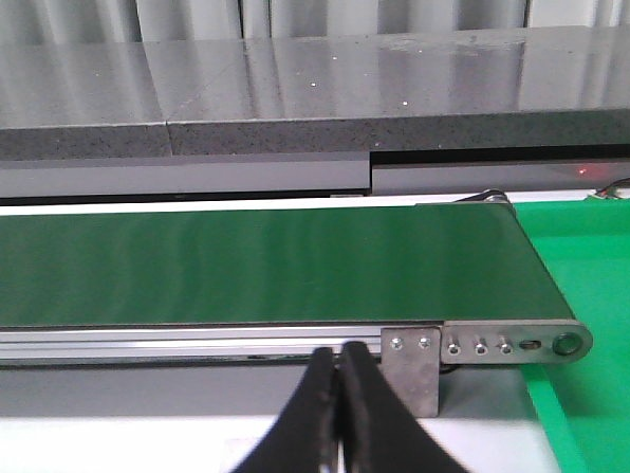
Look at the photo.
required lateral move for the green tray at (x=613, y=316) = Right.
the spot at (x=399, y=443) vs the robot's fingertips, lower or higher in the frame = Lower.
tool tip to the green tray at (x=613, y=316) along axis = 25.1 centimetres.
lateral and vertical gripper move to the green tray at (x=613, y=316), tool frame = Right: 20.3 centimetres / down: 11.9 centimetres.
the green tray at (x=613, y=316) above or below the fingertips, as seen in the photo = Above.
